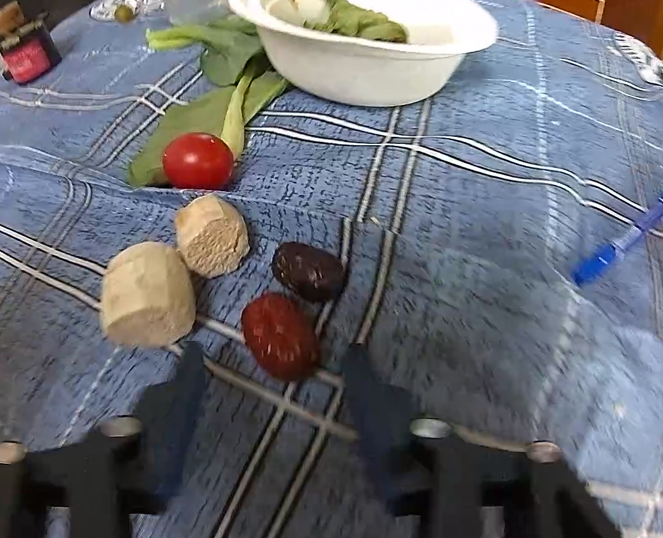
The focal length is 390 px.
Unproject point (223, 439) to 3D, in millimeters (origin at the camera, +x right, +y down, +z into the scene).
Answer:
(-34, 57, 118)

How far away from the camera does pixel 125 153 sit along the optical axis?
0.189 meters

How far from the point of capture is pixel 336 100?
199 mm

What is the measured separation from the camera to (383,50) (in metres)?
0.152

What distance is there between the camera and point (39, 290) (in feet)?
0.487

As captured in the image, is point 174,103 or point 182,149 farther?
point 174,103

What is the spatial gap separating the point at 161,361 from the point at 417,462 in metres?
0.101

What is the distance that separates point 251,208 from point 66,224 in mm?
108

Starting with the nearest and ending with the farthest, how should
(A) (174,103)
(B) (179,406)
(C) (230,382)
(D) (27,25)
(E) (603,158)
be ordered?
(B) (179,406)
(C) (230,382)
(E) (603,158)
(A) (174,103)
(D) (27,25)

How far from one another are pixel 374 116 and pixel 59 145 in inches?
7.86

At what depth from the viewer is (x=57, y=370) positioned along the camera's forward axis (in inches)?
5.01

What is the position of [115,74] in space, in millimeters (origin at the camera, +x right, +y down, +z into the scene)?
(-170, -158, 254)

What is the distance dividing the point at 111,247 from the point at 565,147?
244mm

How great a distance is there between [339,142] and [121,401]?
15.3 cm

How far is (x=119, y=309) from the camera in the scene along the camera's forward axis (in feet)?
0.377

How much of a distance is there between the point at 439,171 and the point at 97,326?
16.7 cm

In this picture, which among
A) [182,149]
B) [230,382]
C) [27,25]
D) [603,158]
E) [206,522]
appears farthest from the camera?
[27,25]

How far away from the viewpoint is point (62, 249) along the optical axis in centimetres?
16.1

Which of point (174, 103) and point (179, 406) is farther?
point (174, 103)

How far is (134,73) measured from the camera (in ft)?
0.821

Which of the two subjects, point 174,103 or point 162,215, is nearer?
point 162,215

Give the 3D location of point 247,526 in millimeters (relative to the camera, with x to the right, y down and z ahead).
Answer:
(-23, 82, 103)

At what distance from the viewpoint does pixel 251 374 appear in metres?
0.130
